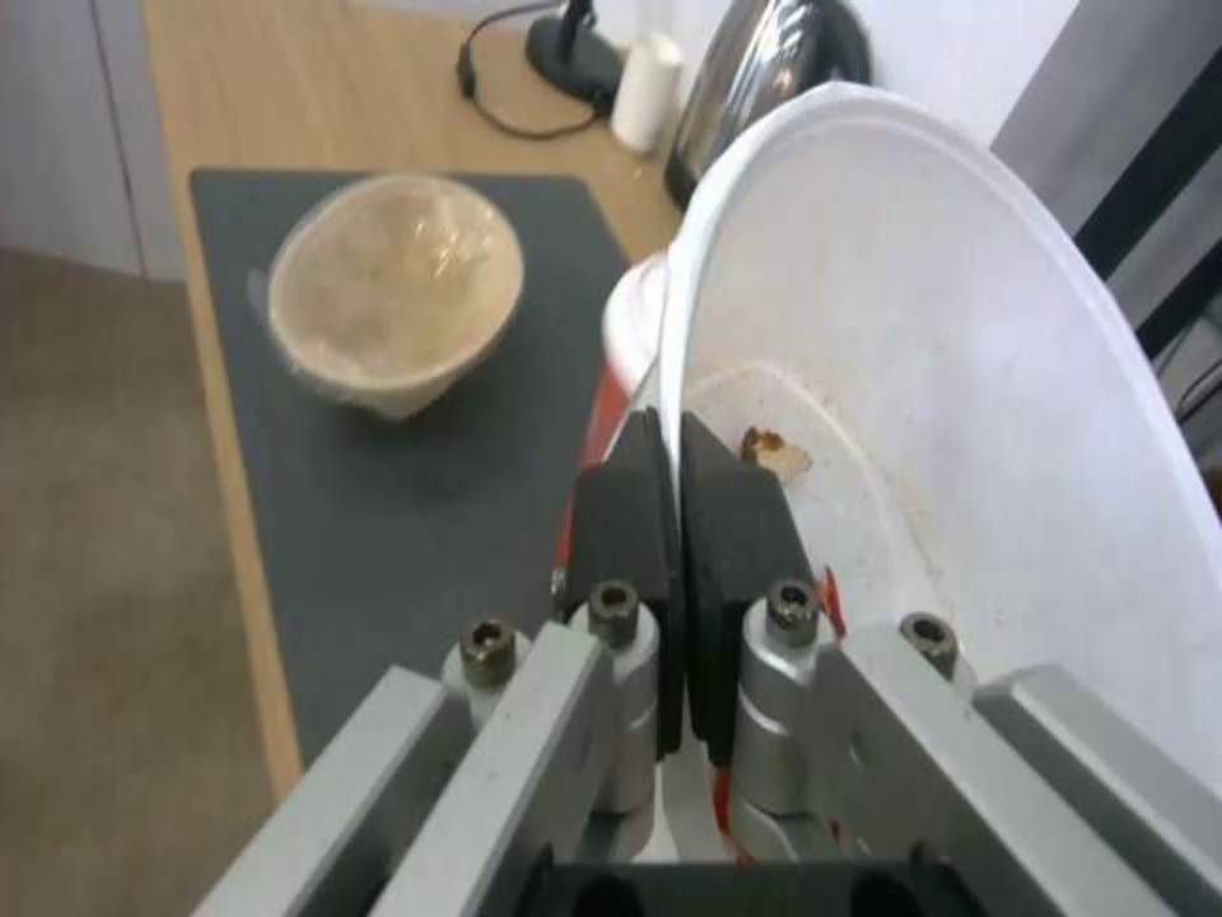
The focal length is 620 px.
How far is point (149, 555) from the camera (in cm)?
115.2
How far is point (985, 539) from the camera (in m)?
0.220
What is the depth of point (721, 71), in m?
0.715
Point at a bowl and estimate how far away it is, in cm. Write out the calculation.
Position in the image: (396, 278)
Edge pixels: (320, 203), (464, 371)
Size in the image = sqrt((464 - 320)^2 + (371 - 203)^2) = 221 px
True size ≈ 16.3 cm
Distance from the camera = focal length * true size / size in the image = 620 * 16.3 / 221 = 45.7 cm
